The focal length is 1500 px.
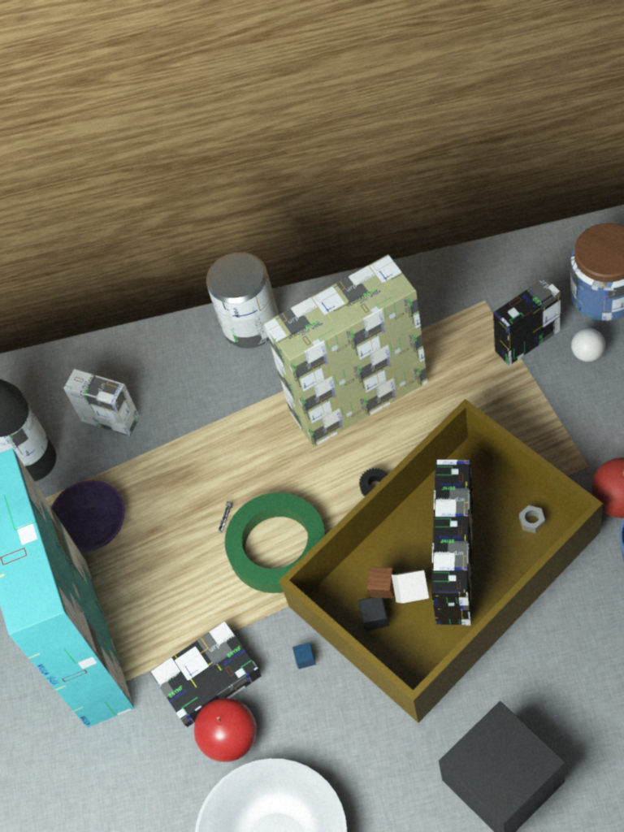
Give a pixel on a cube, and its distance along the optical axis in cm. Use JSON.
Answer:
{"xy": [373, 613], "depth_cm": 164.6}

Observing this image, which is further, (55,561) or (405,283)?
(405,283)

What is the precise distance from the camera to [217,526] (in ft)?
5.766

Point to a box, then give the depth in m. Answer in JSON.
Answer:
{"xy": [526, 321], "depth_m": 1.755}

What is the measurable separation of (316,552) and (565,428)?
0.343 meters

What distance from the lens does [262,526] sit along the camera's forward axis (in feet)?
5.742

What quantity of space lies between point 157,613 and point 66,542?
14.6cm

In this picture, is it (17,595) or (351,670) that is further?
(351,670)

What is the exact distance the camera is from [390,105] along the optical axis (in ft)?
6.527

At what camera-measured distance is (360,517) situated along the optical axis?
167.4cm

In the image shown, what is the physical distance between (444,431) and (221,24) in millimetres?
563

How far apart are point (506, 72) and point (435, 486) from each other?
64.0cm

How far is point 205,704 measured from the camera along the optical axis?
1625 mm

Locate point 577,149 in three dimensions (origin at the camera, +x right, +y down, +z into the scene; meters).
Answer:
(0.379, -0.380, 2.147)

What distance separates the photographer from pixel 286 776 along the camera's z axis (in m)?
1.577

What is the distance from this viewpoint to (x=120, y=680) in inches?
64.45

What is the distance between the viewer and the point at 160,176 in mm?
2022

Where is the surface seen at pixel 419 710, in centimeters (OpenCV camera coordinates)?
(11.4, 31.1, 158.5)

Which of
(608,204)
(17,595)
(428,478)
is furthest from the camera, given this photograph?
(608,204)
